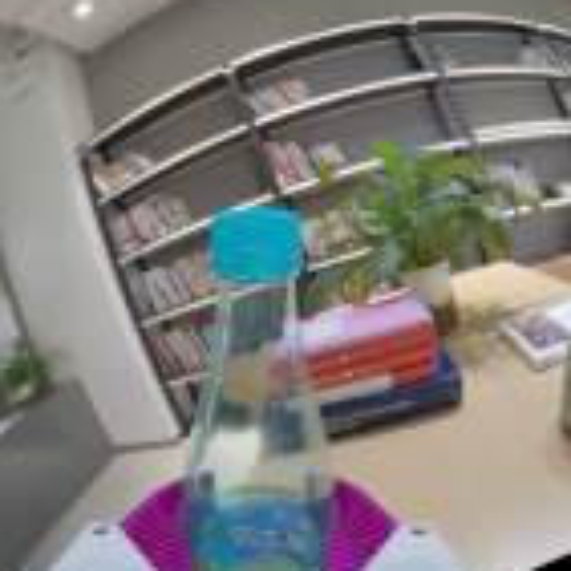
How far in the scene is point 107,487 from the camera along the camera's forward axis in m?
1.746

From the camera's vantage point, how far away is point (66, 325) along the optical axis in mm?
2065

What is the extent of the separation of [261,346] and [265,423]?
2.4cm

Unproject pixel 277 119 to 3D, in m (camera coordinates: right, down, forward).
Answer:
(-0.027, -0.897, 1.753)

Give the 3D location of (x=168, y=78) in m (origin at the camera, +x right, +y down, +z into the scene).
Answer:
(-0.757, -1.461, 2.035)

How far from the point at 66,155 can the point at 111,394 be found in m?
1.635

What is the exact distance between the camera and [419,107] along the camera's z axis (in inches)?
71.88

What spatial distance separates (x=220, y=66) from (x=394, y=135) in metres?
1.054

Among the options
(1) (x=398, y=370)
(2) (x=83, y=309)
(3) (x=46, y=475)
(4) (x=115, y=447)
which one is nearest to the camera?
(1) (x=398, y=370)

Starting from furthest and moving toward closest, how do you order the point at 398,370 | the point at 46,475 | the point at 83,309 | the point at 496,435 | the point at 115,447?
the point at 115,447, the point at 83,309, the point at 46,475, the point at 398,370, the point at 496,435

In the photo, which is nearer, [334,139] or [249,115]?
[249,115]

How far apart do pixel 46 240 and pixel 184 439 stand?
1.650m

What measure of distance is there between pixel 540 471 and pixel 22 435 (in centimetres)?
227.9

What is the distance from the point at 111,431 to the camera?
2185 mm

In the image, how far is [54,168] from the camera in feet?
6.084

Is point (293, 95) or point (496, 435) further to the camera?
point (293, 95)

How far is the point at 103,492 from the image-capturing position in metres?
1.707

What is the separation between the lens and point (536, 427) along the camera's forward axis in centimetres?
28.6

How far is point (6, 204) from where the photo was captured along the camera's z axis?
1963 mm

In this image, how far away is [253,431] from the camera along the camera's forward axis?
0.103 m

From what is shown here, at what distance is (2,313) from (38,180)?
3.309 feet

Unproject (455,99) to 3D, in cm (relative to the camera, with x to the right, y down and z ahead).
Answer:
(89.2, -99.9, 148.3)
